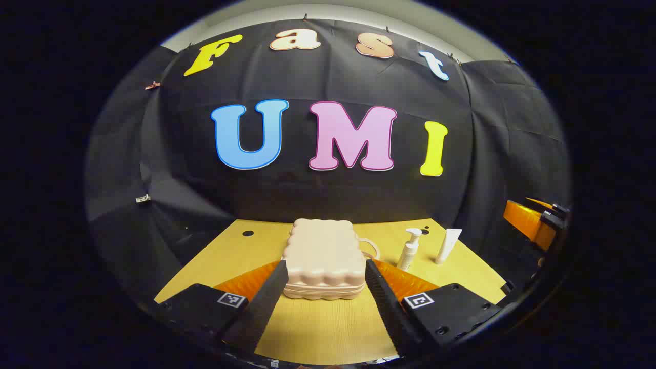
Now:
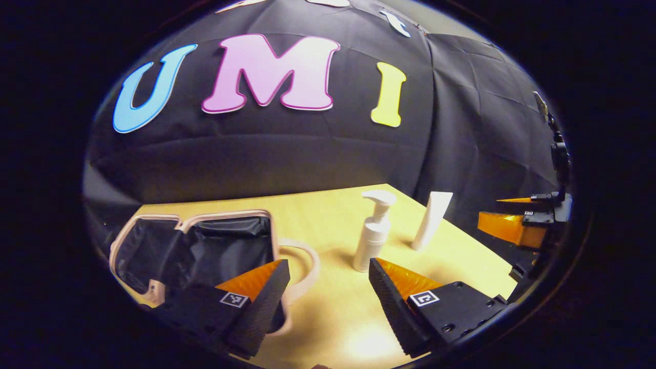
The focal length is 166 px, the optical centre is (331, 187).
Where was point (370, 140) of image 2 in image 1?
[419, 187]
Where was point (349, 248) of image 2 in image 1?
[395, 259]
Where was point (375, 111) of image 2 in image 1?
[423, 166]
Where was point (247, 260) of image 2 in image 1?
hidden
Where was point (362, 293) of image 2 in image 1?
hidden
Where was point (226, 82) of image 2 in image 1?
[324, 147]
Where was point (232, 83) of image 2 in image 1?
[329, 149]
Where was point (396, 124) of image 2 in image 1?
[439, 174]
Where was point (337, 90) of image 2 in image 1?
[396, 152]
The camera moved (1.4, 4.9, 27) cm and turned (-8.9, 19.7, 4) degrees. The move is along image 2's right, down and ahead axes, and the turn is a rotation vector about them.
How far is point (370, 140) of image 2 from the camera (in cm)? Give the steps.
In image 1: (419, 187)
Lens distortion: too large to triangulate
Estimated depth ≈ 57.2 cm
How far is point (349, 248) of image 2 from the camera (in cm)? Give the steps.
In image 1: (395, 259)
Lens distortion: too large to triangulate
Estimated depth ≈ 36.9 cm
